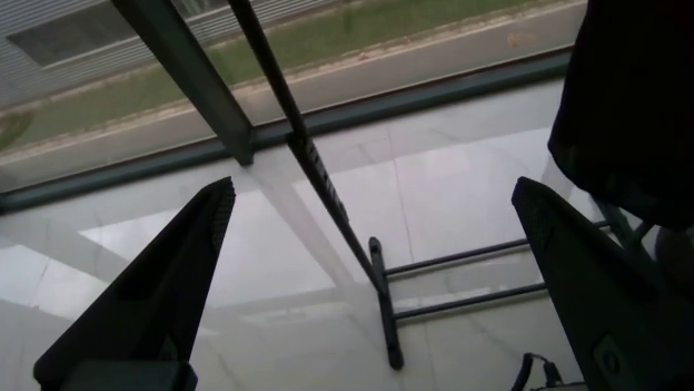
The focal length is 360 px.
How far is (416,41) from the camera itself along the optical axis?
1455 millimetres

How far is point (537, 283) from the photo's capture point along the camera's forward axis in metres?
1.14

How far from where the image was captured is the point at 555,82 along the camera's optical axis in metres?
1.55

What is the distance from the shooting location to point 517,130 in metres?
1.47

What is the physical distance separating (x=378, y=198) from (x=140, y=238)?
1047 mm

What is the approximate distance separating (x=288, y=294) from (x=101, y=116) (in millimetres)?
1082

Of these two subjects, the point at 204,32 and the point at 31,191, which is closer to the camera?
the point at 204,32

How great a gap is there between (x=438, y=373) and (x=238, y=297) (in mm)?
729

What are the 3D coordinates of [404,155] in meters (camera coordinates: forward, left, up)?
(1.515, -0.238, 0.166)

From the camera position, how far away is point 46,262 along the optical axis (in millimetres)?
1629

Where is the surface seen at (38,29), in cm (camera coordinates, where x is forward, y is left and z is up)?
(117.4, 100.8, 54.2)

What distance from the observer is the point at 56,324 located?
1441mm

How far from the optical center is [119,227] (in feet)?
5.37

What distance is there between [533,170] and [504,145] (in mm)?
156

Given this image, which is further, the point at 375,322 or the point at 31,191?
the point at 31,191

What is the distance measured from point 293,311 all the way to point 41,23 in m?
1.25

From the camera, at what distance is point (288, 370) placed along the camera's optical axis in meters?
1.15

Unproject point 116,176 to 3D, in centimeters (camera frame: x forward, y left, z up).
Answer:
(173.3, 111.2, 9.1)

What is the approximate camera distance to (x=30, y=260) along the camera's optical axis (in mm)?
1658

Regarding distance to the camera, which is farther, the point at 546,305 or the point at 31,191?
the point at 31,191

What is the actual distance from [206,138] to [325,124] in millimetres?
565
